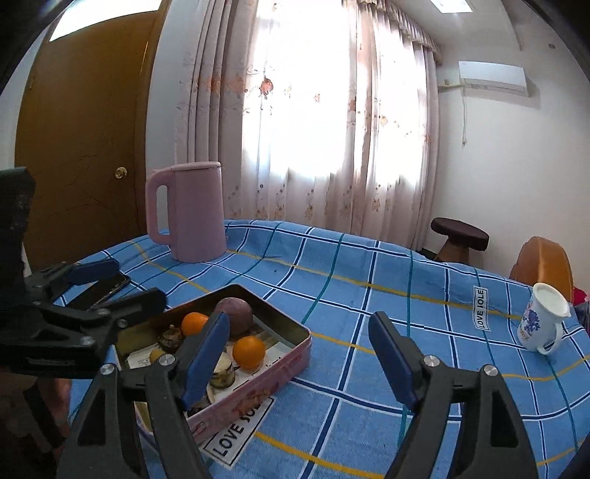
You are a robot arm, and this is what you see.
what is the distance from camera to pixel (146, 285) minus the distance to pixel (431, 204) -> -181.2 centimeters.
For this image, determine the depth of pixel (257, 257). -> 49.6 centimeters.
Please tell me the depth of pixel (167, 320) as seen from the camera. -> 24.6 centimeters.
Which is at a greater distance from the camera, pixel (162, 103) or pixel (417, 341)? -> Pixel (162, 103).
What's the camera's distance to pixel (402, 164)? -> 176.3 centimeters.
